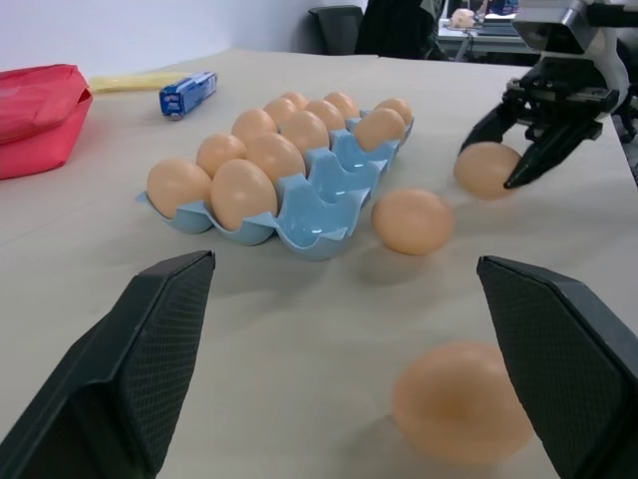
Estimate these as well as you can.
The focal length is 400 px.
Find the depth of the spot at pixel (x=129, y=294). 7.2 cm.
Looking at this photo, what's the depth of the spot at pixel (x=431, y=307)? 19.8 cm.
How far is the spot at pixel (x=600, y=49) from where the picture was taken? 25.6 cm.
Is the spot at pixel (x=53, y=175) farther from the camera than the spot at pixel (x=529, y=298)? Yep.
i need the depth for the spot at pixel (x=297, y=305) 20.4 cm.
